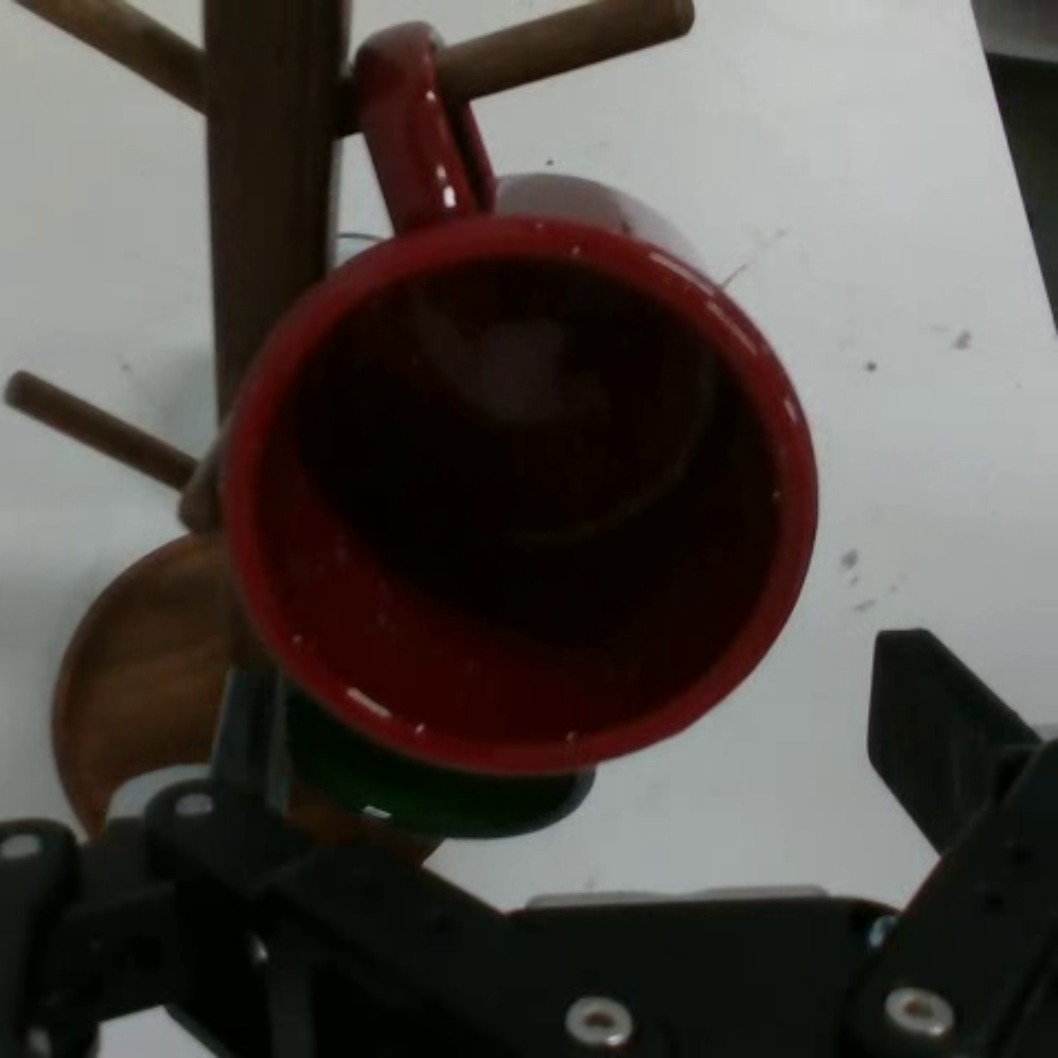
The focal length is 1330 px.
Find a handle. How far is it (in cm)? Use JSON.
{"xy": [424, 137], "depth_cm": 22.4}
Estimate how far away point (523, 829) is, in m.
0.375
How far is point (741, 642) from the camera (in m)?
0.226
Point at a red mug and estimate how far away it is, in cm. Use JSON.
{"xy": [521, 479], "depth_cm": 31.2}
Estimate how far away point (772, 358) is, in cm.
21.0
